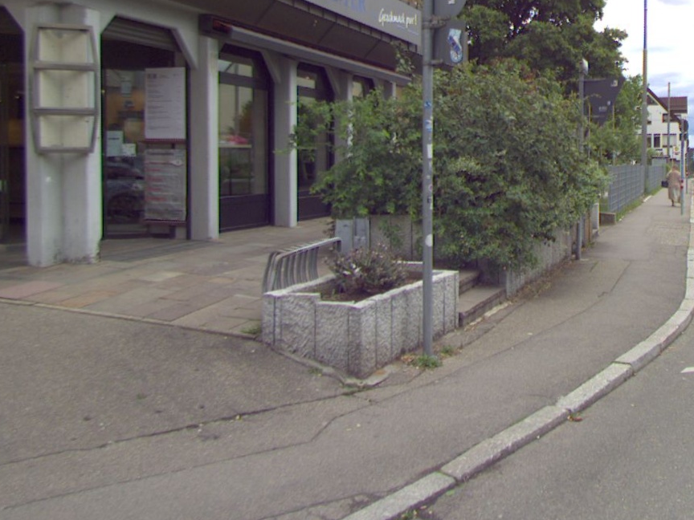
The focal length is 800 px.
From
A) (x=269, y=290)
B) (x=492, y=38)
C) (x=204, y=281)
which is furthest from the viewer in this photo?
(x=492, y=38)

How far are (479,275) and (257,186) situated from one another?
4.55 metres

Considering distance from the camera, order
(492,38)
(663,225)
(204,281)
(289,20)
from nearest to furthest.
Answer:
(204,281)
(289,20)
(663,225)
(492,38)

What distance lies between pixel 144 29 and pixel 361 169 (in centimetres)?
286

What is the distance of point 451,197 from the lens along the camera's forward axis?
864 cm

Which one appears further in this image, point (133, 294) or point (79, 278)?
point (79, 278)

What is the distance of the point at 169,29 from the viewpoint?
31.4ft

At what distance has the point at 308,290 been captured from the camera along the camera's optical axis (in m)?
6.11

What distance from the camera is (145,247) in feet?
30.1

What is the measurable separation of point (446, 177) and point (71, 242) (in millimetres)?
3845

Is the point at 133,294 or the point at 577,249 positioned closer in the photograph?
the point at 133,294

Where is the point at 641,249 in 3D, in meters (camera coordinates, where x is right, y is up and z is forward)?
(5.13, 0.13, 13.41)

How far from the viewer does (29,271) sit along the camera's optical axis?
306 inches

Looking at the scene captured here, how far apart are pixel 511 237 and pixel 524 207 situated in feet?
1.26

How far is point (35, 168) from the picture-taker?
8151mm

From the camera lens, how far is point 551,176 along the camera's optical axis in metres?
10.6

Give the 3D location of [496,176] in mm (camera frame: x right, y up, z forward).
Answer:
(1686, 901, 8889)

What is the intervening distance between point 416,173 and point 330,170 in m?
1.53

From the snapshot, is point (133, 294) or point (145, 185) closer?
point (133, 294)

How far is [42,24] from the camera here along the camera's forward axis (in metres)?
7.97

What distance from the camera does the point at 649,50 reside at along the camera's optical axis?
38847 millimetres

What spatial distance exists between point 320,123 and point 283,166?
2.85 metres

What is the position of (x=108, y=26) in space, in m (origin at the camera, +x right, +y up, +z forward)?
(-2.47, 2.37, 8.71)
